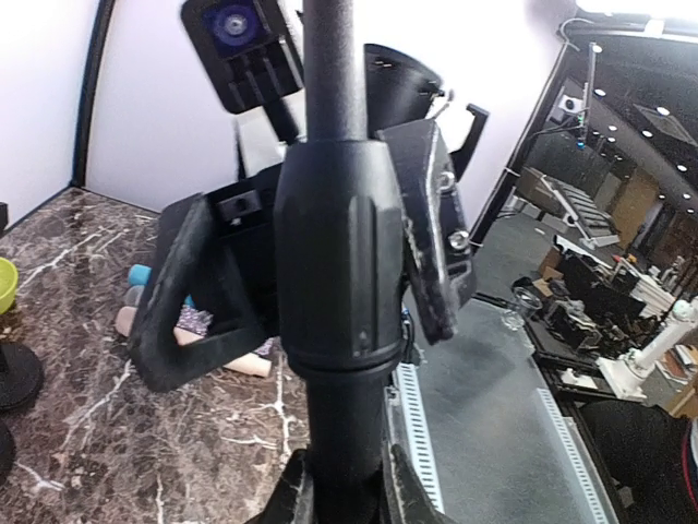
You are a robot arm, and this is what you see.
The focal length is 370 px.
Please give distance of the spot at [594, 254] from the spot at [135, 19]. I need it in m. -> 4.425 m
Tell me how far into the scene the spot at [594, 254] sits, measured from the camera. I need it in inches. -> 138.9 in
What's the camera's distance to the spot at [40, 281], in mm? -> 482 mm
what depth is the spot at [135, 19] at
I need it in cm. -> 62.2 cm
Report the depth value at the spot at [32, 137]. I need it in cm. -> 54.7 cm
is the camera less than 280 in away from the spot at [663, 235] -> Yes
